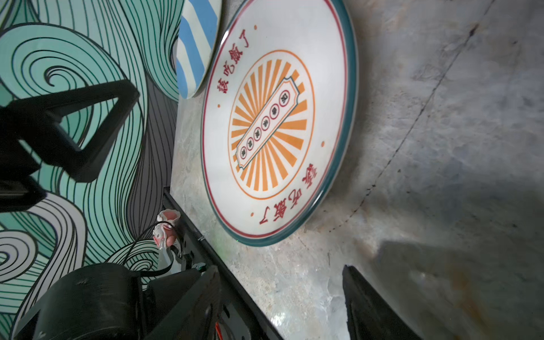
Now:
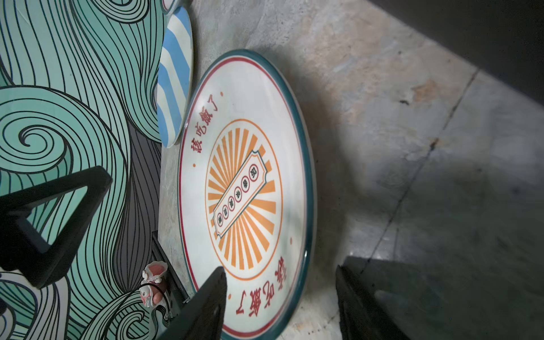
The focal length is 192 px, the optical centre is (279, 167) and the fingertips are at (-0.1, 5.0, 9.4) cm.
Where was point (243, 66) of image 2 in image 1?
out of view
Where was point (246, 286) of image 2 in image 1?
[269, 203]
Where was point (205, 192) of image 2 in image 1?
[229, 131]
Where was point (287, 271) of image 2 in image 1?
[317, 170]
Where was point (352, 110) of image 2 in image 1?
[394, 17]
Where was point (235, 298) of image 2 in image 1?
[258, 214]
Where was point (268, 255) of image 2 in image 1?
[295, 169]
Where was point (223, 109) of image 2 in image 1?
[255, 44]
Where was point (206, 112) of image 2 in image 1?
[236, 50]
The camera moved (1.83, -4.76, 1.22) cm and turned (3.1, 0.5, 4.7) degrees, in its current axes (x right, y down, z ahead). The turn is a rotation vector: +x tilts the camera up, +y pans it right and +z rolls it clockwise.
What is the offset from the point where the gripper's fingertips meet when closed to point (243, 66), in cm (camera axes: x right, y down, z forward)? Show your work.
Same point in image 1: out of view, so can't triangulate
Depth by eye ≈ 13.2 cm
Right of the camera ≈ -2.5 cm
Down from the camera ≈ -6.5 cm
From the fingertips = (right, down, depth) - fingertips = (-2.5, -6.5, 13.2) - (-0.1, 5.0, 9.4) = (-2.4, -11.5, 3.8) cm
Between the fingers? no
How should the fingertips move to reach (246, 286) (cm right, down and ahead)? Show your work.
Same point in image 1: (269, 203)
Lens distortion: small
With the camera's turn undone = (269, 203) rotated by (-3.1, -0.5, -4.7) degrees = (271, 215)
Disparity in y = 215 - 286 = -71 px
Pixels from centre = 215 - 167 = 48 px
Depth = (focal length * move down - pixels from centre * move ahead) / disparity = (192 * (-4.76) - 48 * 1.22) / (-71) = (-913.92 - 58.56) / (-71) = -972.48 / (-71) = 13.7 cm
Right of the camera ≈ -2.4 cm
Down from the camera ≈ 8.0 cm
From the fingertips = (right, down, depth) - fingertips = (-2.4, 8.0, 13.7) - (-0.1, 5.0, 9.4) = (-2.3, 3.0, 4.3) cm
Between the fingers? no
